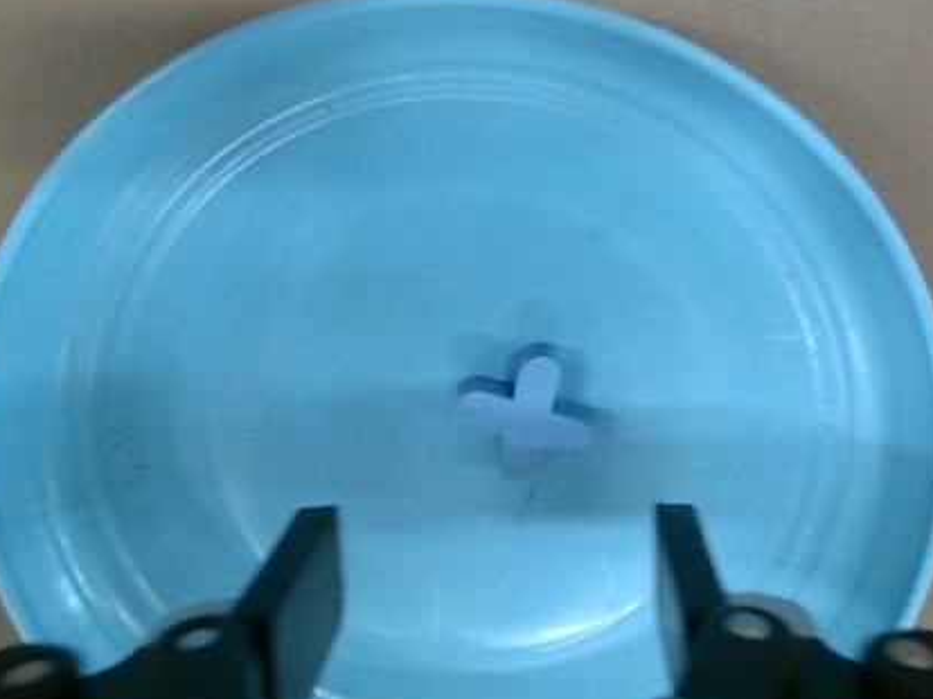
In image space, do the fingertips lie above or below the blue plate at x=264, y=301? Below
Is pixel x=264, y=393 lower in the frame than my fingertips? No
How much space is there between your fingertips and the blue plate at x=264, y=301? Around 70 mm
